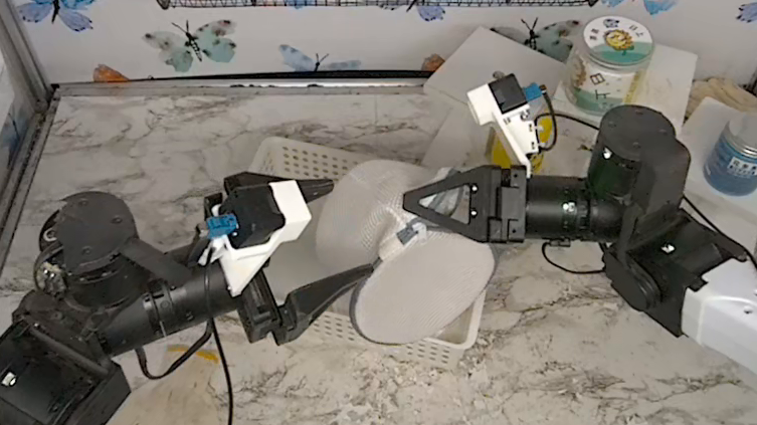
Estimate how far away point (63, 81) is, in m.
1.277
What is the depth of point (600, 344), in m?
0.957
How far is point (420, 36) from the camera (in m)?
1.203
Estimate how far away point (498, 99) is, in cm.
66.2
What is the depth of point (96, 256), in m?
0.444
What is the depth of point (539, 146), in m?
0.671
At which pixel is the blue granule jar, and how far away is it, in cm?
(736, 163), 86.2 cm
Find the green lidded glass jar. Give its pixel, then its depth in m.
(615, 47), 0.836 m
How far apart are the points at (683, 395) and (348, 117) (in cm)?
61.4
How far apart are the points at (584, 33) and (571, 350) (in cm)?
39.5
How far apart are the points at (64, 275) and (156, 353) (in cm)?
54.9
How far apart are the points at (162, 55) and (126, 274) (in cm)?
82.6
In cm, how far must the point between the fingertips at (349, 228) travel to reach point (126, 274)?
18.2
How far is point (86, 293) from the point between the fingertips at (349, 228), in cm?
20.5
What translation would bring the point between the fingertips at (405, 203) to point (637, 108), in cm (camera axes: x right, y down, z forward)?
18.2, -8.0, -6.5
